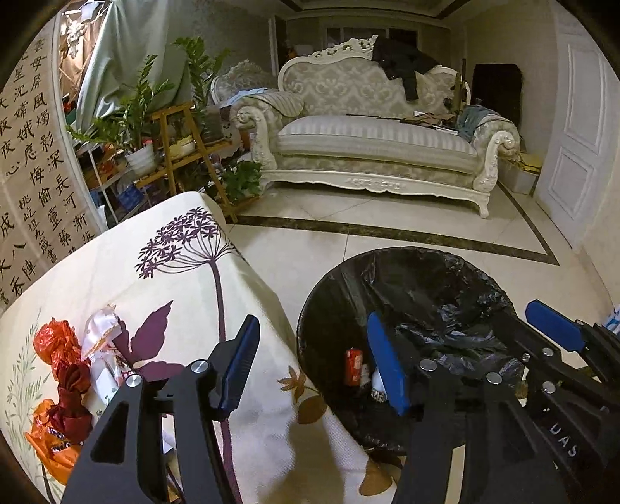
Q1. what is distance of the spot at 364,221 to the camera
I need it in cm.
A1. The camera is separated from the spot at 364,221 by 131.9 cm.

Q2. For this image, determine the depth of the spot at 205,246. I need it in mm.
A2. The spot at 205,246 has a depth from the camera of 225 mm.

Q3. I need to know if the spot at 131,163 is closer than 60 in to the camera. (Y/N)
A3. Y

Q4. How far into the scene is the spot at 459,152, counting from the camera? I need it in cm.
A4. The distance from the camera to the spot at 459,152 is 108.6 cm.

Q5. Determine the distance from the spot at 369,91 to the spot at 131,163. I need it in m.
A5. The spot at 369,91 and the spot at 131,163 are 1.698 m apart.

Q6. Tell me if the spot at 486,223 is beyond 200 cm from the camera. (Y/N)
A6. N

